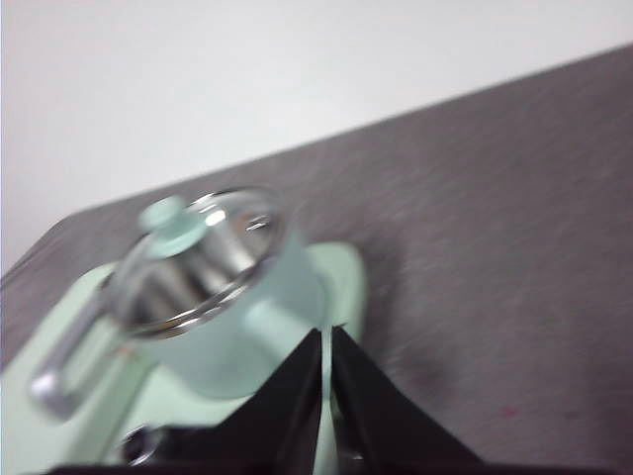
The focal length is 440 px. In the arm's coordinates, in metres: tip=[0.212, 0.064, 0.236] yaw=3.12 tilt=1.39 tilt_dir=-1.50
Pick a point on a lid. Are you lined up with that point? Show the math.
Lid: at (205, 249)
Spot straight below the gripper: below the picture
Error right in the picture ≈ -0.137 m
Error up in the picture ≈ 0.207 m
Picture right, in the arm's axes = (cos(yaw), sin(yaw)) = (cos(3.12), sin(3.12)) = (-1.000, 0.022)
Picture up, in the arm's axes = (-sin(yaw), cos(yaw)) = (-0.022, -1.000)
Move = error right × picture right + error up × picture up = -0.137 × (-1.000, 0.022) + 0.207 × (-0.022, -1.000) = (0.132, -0.210) m
Goal = tip + move = (0.212, 0.064) + (0.132, -0.210) = (0.344, -0.146) m
Distance to move = √(0.132² + (-0.210)²) = 0.248 m
Lined up (within 0.02 m)? 0.248 ≥ 0.02, so no
